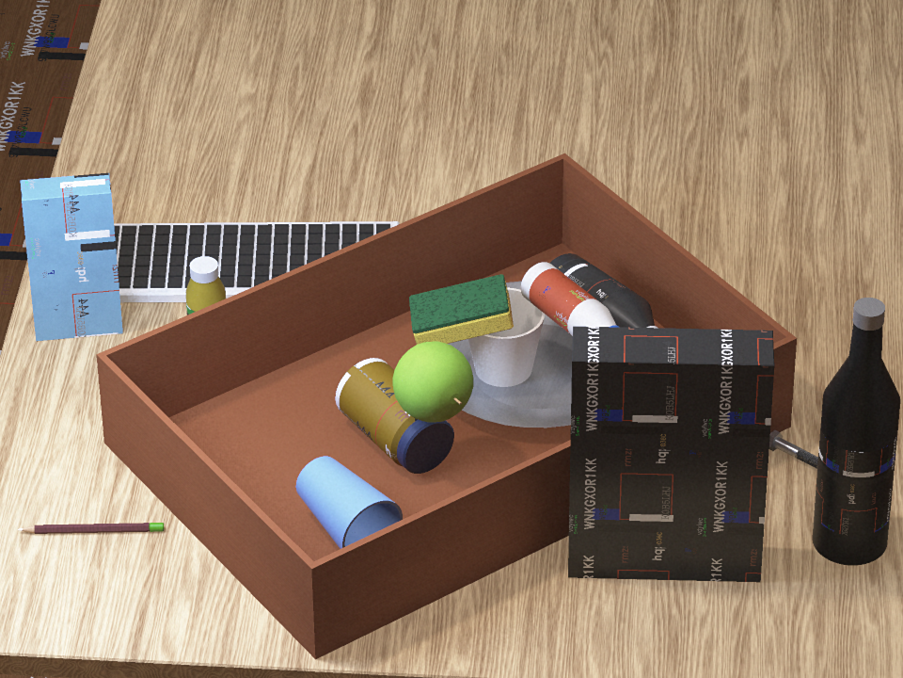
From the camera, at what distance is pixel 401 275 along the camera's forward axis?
387.6 cm

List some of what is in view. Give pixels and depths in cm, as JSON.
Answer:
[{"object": "bolt", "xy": [791, 449], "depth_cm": 371.3}, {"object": "cup", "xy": [344, 501], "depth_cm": 357.0}]

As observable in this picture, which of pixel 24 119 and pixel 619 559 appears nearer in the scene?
pixel 619 559

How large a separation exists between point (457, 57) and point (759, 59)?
362 millimetres

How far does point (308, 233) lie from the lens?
4003mm

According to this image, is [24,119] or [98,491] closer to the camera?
[98,491]

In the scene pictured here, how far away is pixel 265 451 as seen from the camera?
373.2 centimetres

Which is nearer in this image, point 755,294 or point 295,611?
point 295,611

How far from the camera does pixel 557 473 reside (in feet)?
11.702

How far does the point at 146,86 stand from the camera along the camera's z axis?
13.966 ft

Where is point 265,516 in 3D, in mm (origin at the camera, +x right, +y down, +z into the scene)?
(-181, 172, 3478)

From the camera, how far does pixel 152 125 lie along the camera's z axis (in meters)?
4.194

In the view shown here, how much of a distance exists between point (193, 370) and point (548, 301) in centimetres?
38.1

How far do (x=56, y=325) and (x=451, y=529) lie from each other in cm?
59.2

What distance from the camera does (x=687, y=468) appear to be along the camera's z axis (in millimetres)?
3485

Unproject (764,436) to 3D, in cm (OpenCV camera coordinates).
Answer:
(30.2, 9.4, 345.5)

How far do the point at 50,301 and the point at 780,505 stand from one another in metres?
0.818

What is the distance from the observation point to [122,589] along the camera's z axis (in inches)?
140.74
